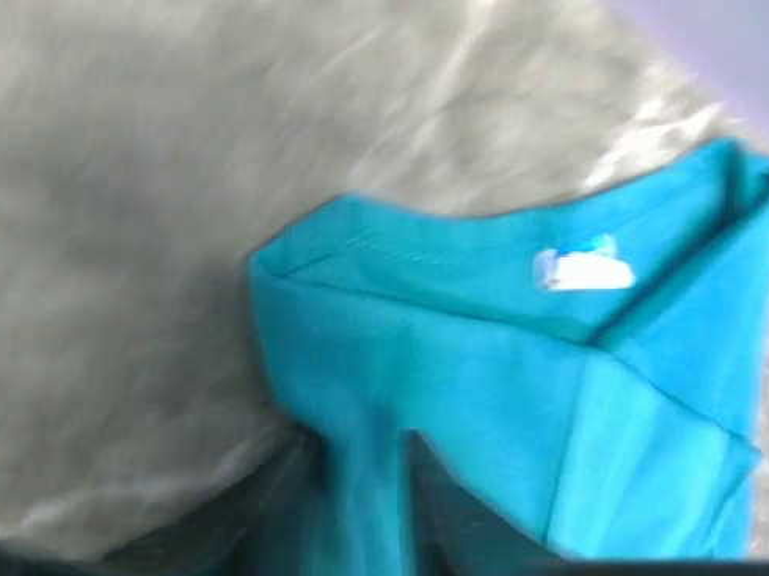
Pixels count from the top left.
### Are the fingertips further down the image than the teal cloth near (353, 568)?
No.

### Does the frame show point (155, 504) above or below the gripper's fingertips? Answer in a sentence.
Point (155, 504) appears below the gripper's fingertips in the frame.

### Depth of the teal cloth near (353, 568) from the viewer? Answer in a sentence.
The camera sees the teal cloth near (353, 568) at a depth of 0.161 meters.

